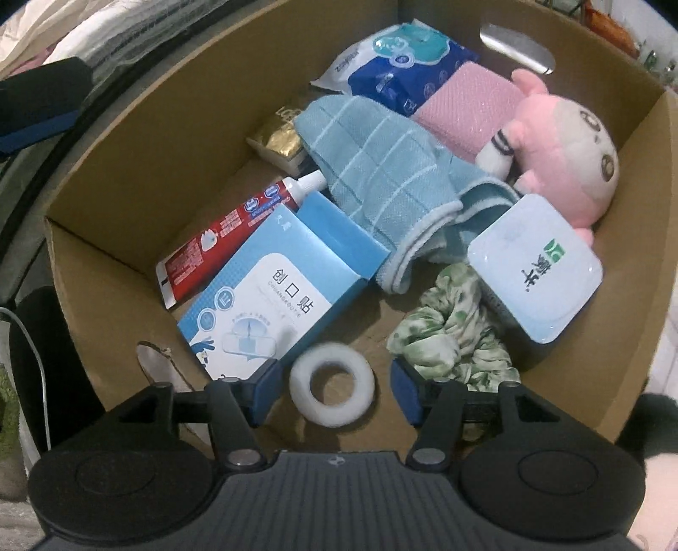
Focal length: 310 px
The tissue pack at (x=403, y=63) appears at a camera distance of 7.9 inches.
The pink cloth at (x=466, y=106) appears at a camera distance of 8.0 inches.
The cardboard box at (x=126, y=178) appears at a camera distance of 6.7 inches.
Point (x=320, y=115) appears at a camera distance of 8.0 inches.
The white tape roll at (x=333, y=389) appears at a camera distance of 7.3 inches.
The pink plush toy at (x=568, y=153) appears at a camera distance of 5.5 inches.
